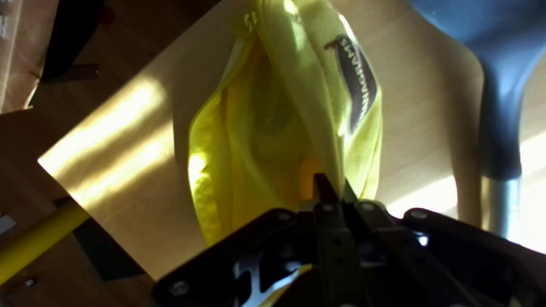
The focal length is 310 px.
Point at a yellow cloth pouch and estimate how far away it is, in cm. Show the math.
Position in the image: (287, 125)
Edge pixels: (189, 134), (376, 80)
Apparent size = √((376 − 189)² + (134 − 80)²) = 195 px
Actual size ≈ 10.9 cm
Distance from the camera = focal length × actual size ÷ apparent size = 310 × 10.9 ÷ 195 = 17.3 cm
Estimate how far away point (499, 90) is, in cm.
14.9
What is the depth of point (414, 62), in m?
0.177
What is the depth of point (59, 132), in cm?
111.1
